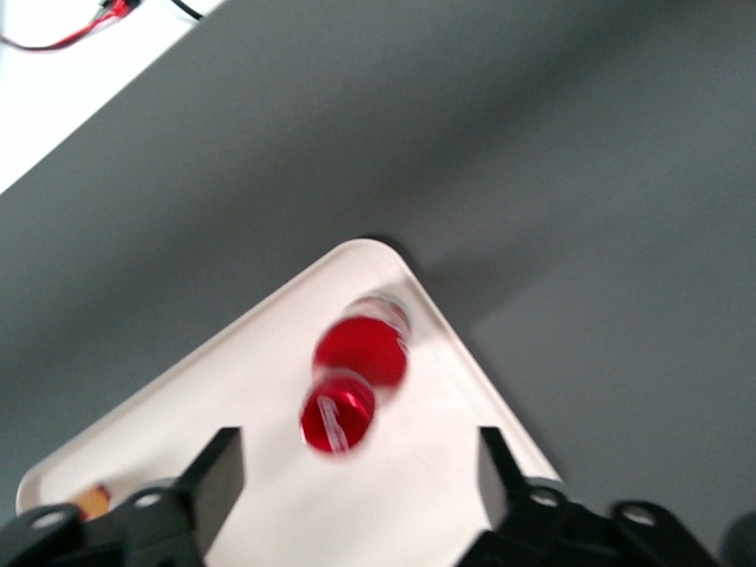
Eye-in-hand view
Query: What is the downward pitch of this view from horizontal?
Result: around 84 deg
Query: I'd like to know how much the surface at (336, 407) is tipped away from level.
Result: around 10 deg
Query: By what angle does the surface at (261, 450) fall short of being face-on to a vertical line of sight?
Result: around 0 deg
